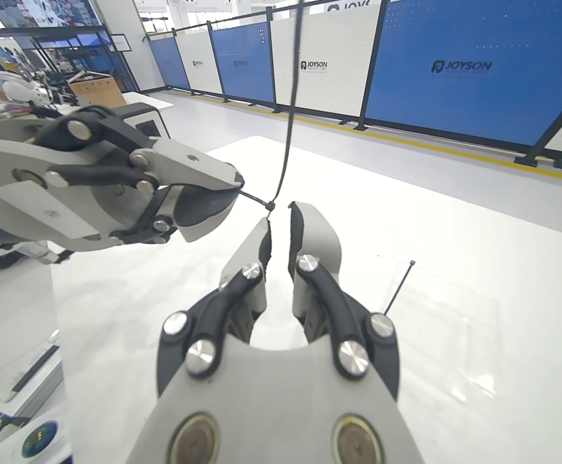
(1) how far away is the spot at (449, 145) from the camera in this shot
A: 1.83 m
B: 8.73 m
C: 4.00 m
Solution: A
(2) What's the camera's distance to the spot at (513, 259)?
A: 0.54 m
B: 0.28 m
Solution: B
(3) What is the direct line distance between the spot at (236, 139) and the spot at (513, 259)?
A: 2.39 m
B: 1.10 m
Solution: A
(4) Report the depth value at the spot at (311, 41).
A: 4.16 m
B: 2.14 m
C: 8.09 m
D: 1.10 m
Solution: B
(5) How much larger is the depth of the spot at (224, 93) than that of the spot at (236, 139)?
A: 2.12 m
B: 1.17 m
Solution: B
(6) From the camera's point of view, is the spot at (377, 11) or the spot at (380, 268) farther away?
A: the spot at (377, 11)
B: the spot at (380, 268)
Solution: A
